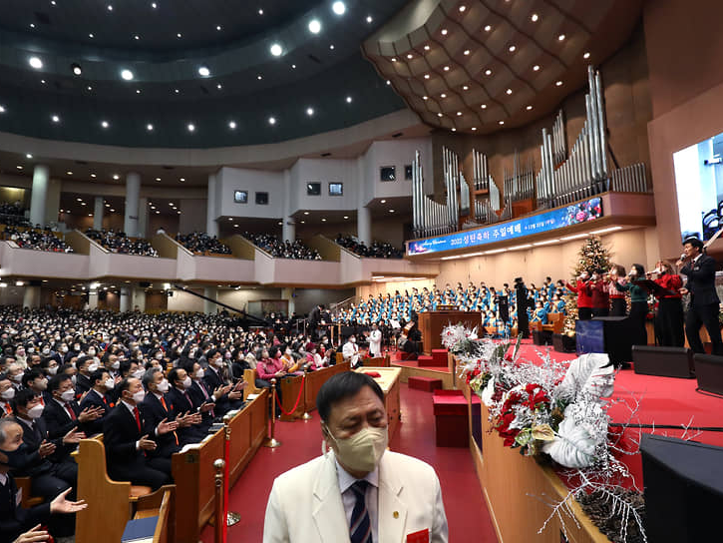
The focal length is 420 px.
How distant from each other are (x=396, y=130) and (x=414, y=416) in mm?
17132

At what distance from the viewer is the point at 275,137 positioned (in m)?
25.9

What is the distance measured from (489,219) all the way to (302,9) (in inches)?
522

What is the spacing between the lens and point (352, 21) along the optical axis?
17.4 m

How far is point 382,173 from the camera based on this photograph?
2284 centimetres

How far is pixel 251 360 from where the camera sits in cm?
951

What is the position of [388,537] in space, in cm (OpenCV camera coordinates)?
(8, 83, 129)

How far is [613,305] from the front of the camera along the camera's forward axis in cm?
711

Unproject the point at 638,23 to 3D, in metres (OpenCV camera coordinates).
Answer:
(8.47, -7.58, 12.92)

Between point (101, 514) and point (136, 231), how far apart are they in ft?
86.1

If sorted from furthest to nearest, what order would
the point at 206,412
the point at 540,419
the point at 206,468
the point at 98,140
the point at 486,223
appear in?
1. the point at 98,140
2. the point at 486,223
3. the point at 206,412
4. the point at 206,468
5. the point at 540,419

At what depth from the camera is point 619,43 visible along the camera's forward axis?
533 inches

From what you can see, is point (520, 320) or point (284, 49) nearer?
point (520, 320)

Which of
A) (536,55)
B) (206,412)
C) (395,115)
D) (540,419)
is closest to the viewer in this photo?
(540,419)

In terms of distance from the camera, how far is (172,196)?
30.3 m

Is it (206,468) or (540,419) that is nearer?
(540,419)

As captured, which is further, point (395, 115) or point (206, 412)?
point (395, 115)

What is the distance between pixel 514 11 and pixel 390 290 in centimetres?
1486

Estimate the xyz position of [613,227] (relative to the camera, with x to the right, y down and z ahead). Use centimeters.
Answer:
(777, -137, 1301)

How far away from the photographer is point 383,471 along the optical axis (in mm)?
1416

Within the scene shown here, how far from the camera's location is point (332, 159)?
25.3 metres

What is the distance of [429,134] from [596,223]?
11271 millimetres

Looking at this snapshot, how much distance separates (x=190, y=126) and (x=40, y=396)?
25.1m
